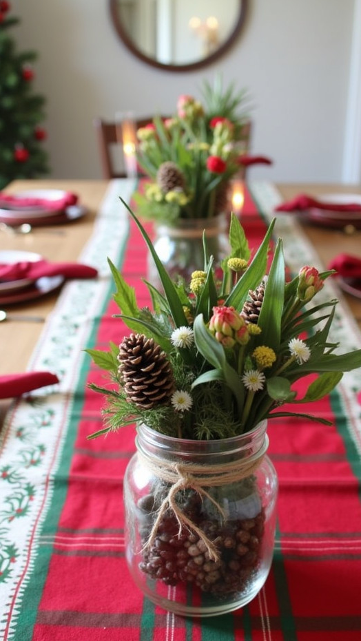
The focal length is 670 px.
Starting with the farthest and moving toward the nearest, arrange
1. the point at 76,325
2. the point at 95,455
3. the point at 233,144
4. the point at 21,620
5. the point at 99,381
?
1. the point at 233,144
2. the point at 76,325
3. the point at 99,381
4. the point at 95,455
5. the point at 21,620

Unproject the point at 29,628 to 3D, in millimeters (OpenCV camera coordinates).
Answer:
(-126, 259, 559)

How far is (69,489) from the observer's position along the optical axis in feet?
2.42

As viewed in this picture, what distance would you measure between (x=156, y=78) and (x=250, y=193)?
1.71 meters

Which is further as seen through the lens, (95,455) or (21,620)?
(95,455)

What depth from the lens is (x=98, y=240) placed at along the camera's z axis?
1557 millimetres

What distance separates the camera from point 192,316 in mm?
581

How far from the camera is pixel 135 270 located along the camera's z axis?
4.53 feet

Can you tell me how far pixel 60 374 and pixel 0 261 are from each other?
0.43 m

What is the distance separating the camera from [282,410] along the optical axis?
88 centimetres

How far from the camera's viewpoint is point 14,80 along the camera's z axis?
9.71 ft

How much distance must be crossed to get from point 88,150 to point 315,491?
309cm

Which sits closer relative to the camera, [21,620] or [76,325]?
[21,620]

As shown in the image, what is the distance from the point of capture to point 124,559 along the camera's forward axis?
64cm

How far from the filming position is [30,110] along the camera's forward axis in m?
3.19

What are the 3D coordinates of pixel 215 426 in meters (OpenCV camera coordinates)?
(0.03, 0.08, 0.52)

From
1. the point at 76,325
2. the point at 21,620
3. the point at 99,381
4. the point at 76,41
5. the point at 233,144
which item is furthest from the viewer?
the point at 76,41

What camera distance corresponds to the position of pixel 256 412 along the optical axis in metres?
0.55

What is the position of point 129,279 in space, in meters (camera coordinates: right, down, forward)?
(-0.10, -0.08, 1.34)

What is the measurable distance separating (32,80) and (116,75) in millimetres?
429

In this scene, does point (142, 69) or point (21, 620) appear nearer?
point (21, 620)

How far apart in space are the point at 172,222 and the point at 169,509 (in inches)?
27.4

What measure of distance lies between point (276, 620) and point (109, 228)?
121 cm
